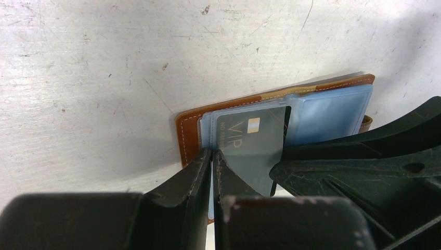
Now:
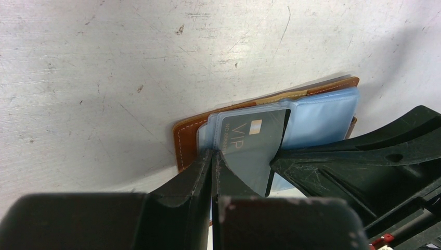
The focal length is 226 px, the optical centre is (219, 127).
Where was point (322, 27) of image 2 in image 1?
[344, 16]
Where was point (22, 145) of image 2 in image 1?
[55, 113]
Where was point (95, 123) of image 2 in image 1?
[122, 97]
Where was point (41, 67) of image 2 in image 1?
[77, 38]
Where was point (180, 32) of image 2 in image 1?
[205, 11]
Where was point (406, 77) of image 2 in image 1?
[433, 76]
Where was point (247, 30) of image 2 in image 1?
[270, 15]
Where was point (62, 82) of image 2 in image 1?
[94, 54]
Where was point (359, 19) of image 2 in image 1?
[383, 9]
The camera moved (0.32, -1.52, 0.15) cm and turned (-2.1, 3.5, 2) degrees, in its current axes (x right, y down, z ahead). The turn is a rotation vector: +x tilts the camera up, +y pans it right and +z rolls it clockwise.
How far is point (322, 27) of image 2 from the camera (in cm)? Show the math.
Same point in image 1: (344, 16)
Lens distortion: small
Without the rotation = (344, 16) rotated by (2.1, -3.5, -2) degrees = (325, 5)
Parallax in y = 5 − 27 = -22 px
Pixels from centre = 5 − 127 = -122 px
Depth = (focal length × move down − pixels from centre × move ahead) / parallax = (226 × (-1.52) − (-122) × 0.15) / (-22) = (-343.52 − (-18.3)) / (-22) = -325.22 / (-22) = 14.8 cm
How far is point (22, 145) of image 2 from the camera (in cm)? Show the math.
Same point in image 1: (55, 113)
Lens distortion: small
Without the rotation = (55, 113) rotated by (2.1, -3.5, -2) degrees = (32, 110)
Parallax in y = 110 − 145 = -35 px
Pixels from centre = 110 − 127 = -17 px
Depth = (focal length × move down − pixels from centre × move ahead) / parallax = (226 × (-1.52) − (-17) × 0.15) / (-35) = (-343.52 − (-2.55)) / (-35) = -340.97 / (-35) = 9.7 cm
